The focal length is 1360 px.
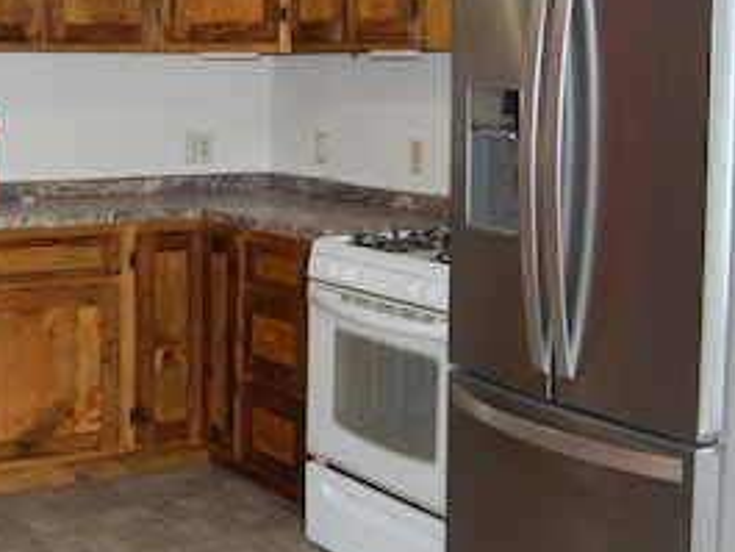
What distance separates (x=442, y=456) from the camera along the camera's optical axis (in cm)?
339

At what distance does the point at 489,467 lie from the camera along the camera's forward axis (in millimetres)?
3058

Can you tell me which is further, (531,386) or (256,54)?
(256,54)

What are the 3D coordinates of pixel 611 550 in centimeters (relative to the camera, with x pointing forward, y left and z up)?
(276, -47, -53)

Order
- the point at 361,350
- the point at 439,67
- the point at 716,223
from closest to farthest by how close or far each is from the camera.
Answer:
the point at 716,223 → the point at 361,350 → the point at 439,67

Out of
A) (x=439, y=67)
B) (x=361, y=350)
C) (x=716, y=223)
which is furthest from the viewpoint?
(x=439, y=67)

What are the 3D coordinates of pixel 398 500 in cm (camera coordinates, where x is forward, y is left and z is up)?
(360, -7, -58)

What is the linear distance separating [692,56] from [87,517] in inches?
97.1

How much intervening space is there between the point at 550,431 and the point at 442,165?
5.86ft

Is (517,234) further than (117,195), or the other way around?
(117,195)

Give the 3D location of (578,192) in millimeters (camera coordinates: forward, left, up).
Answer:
(2725, -407, 165)

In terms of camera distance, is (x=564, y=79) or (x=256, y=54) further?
(x=256, y=54)

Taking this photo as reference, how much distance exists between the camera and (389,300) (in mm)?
3504

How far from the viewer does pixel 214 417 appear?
183 inches

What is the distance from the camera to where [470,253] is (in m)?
3.06

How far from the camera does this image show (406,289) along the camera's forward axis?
3.43 m

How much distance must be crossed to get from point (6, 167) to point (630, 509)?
2.92 metres

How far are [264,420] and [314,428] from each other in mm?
489

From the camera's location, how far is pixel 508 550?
303cm

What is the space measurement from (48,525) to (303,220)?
121cm

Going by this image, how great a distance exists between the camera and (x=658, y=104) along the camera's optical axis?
8.47 feet

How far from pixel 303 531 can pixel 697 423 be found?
1753 millimetres

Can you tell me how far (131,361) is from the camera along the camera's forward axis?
4.50 meters
